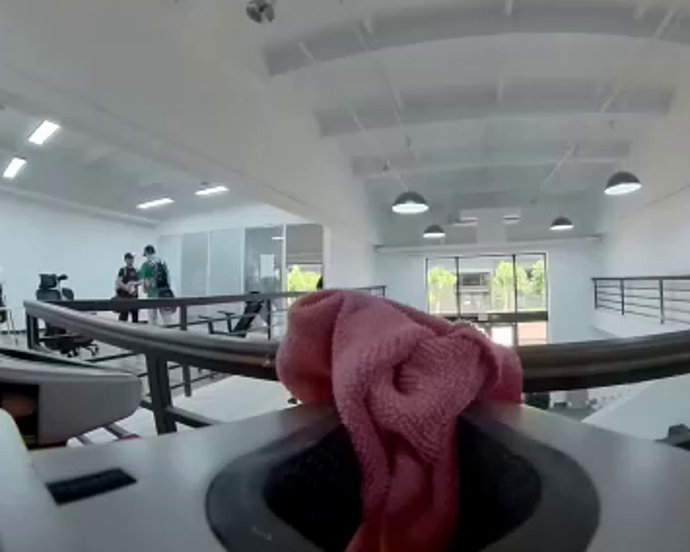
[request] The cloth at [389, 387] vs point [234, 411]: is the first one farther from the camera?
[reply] no
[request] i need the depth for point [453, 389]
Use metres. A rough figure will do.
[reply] Roughly 0.08 metres.
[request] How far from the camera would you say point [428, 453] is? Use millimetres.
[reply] It's about 80 millimetres away.
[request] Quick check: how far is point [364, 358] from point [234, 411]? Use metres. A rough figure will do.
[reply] About 3.35 metres apart.
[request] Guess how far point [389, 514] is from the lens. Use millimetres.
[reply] About 87 millimetres from the camera.
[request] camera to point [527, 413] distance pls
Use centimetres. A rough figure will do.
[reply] The depth is 7 centimetres.
